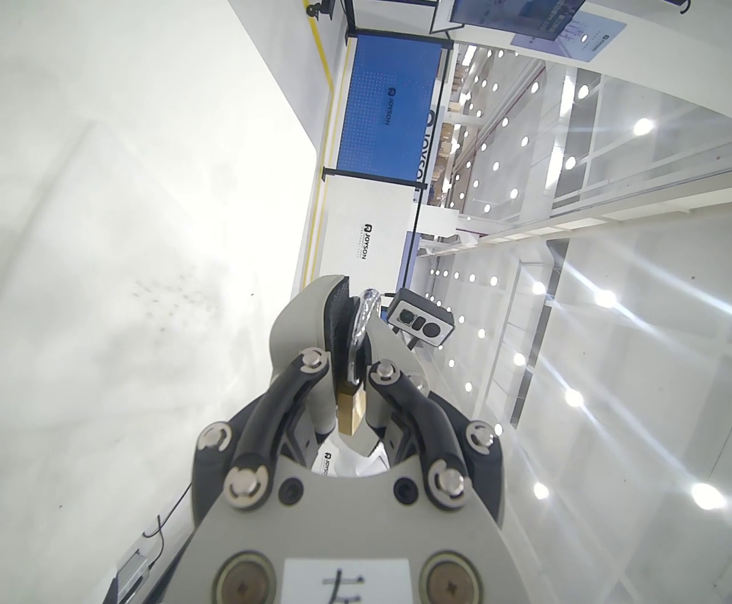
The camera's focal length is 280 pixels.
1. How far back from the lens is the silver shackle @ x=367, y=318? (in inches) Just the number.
4.5
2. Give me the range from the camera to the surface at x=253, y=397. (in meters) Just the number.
0.567
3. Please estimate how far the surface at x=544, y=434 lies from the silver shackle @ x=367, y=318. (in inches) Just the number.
227.7
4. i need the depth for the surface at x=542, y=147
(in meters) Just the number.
4.609
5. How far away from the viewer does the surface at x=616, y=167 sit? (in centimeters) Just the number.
358.7
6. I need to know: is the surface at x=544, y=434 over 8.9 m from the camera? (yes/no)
no
